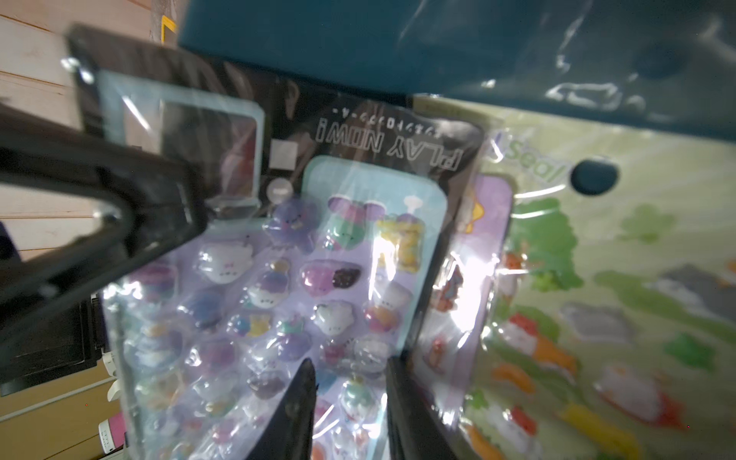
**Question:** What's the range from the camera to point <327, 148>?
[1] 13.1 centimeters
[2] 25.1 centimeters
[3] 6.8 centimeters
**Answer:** [3] 6.8 centimeters

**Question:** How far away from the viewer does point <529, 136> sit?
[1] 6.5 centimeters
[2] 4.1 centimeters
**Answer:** [1] 6.5 centimeters

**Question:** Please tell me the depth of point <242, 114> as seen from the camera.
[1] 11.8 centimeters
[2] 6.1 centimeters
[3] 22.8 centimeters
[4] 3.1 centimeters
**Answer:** [2] 6.1 centimeters

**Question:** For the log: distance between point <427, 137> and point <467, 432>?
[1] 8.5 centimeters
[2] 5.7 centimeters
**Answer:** [1] 8.5 centimeters

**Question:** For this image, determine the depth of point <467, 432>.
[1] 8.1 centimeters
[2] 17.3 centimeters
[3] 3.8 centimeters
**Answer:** [1] 8.1 centimeters

